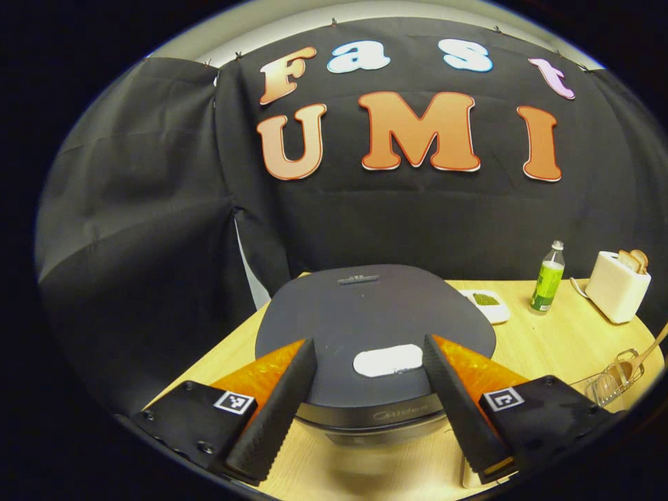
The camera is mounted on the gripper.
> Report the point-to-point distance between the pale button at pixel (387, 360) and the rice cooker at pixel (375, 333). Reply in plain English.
I get 3.7 centimeters.
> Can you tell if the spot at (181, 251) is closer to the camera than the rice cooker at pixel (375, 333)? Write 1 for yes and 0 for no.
0
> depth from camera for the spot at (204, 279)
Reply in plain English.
About 81.6 centimeters from the camera.
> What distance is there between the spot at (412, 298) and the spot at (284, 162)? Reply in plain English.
It comes to 76.9 centimeters.
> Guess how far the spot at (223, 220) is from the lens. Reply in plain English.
It's 90.4 centimeters away.
